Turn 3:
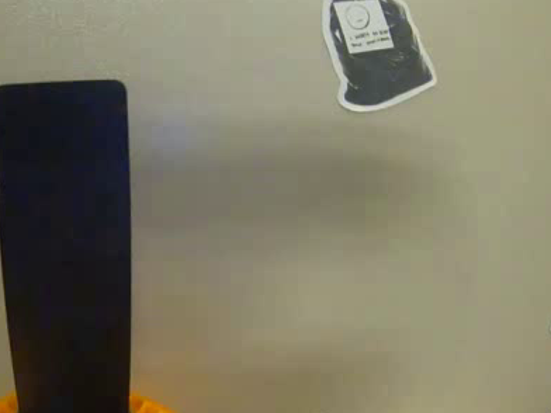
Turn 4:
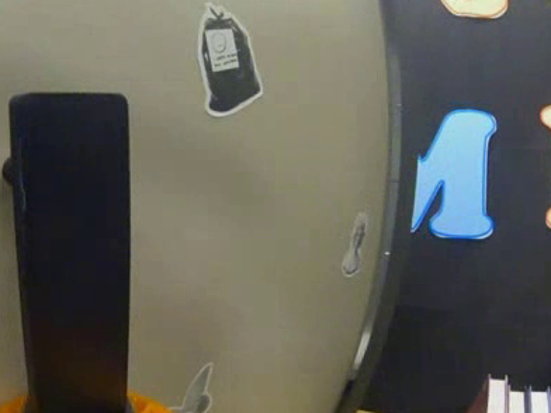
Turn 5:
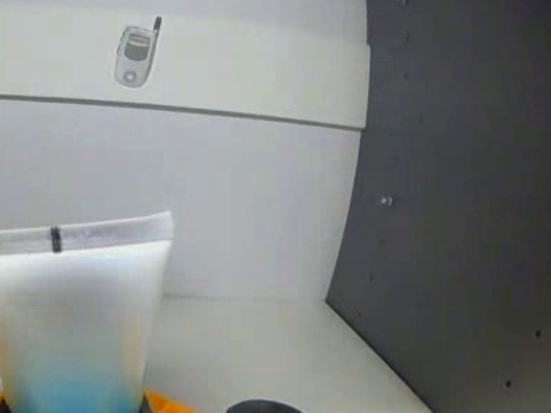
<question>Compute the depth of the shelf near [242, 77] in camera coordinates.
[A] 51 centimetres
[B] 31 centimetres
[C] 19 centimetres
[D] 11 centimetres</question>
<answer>[B] 31 centimetres</answer>
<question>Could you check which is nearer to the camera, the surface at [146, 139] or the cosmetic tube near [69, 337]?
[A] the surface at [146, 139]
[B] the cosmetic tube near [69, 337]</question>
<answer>[B] the cosmetic tube near [69, 337]</answer>
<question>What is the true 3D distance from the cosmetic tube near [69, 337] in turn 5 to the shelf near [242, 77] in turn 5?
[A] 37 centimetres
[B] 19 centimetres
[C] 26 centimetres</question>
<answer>[C] 26 centimetres</answer>
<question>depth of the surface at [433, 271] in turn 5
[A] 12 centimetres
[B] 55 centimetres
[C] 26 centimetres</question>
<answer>[C] 26 centimetres</answer>
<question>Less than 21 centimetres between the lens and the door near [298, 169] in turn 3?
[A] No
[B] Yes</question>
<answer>[B] Yes</answer>
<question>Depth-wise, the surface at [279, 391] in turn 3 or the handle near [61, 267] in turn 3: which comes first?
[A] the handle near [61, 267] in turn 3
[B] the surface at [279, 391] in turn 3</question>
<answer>[A] the handle near [61, 267] in turn 3</answer>
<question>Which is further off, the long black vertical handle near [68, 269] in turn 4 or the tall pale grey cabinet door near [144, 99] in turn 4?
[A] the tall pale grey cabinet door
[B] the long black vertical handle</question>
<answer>[A] the tall pale grey cabinet door</answer>
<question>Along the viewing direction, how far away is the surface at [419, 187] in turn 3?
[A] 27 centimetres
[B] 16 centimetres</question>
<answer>[B] 16 centimetres</answer>
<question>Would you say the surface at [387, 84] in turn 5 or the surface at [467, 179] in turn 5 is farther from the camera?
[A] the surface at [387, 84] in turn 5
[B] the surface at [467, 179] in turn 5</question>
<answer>[A] the surface at [387, 84] in turn 5</answer>
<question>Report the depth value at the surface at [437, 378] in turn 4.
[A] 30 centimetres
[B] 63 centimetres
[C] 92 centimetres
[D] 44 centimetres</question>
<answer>[C] 92 centimetres</answer>
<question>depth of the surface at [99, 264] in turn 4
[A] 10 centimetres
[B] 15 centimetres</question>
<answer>[A] 10 centimetres</answer>
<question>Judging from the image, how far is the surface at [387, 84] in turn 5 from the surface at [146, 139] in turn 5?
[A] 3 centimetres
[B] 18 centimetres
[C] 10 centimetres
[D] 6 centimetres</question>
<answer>[B] 18 centimetres</answer>
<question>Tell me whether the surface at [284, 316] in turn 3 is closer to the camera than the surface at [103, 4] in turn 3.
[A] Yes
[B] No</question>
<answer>[B] No</answer>
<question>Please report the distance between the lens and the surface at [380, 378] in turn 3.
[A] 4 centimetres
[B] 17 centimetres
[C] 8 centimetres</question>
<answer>[B] 17 centimetres</answer>
